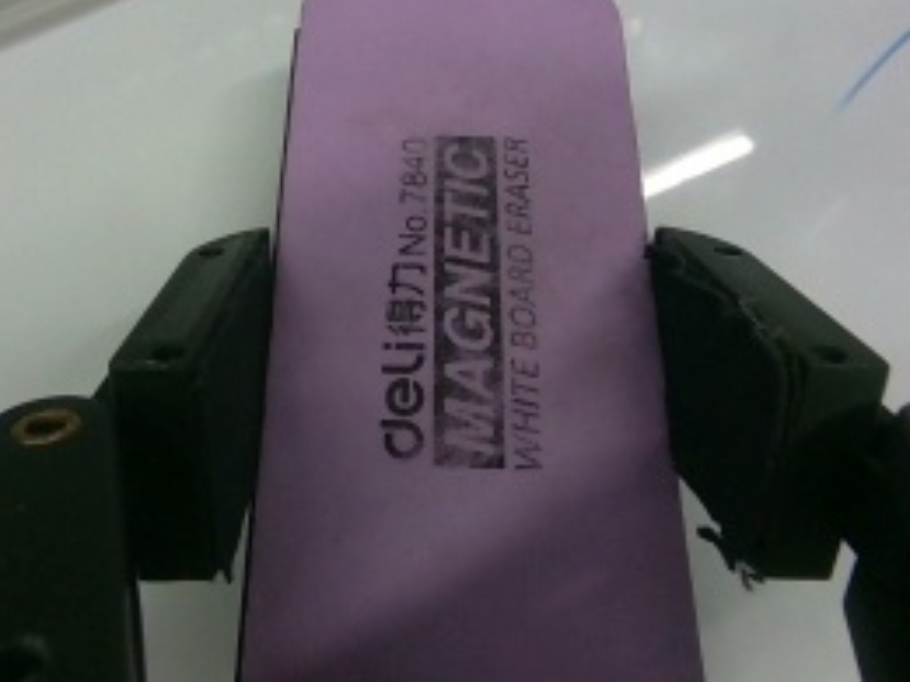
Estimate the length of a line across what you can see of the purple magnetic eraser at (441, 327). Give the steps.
Physical size ≈ 4.4 cm
Edges: (274, 327), (656, 327)
Size in pixels = 656 - 274 = 382 px
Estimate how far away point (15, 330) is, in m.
0.135
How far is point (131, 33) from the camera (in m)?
0.161
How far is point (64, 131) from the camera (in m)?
0.152
